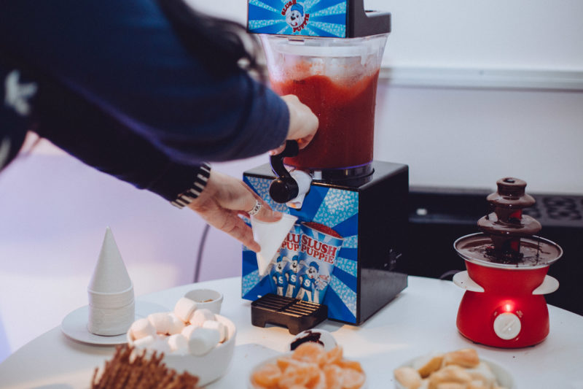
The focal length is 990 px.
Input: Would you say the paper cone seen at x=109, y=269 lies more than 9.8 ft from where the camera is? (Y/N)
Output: N
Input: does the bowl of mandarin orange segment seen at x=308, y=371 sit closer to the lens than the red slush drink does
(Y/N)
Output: Y
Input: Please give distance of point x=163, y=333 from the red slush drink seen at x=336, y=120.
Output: approximately 1.3 ft
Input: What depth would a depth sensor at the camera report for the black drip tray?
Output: approximately 4.6 ft
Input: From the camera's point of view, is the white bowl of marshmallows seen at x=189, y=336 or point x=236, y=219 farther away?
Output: point x=236, y=219
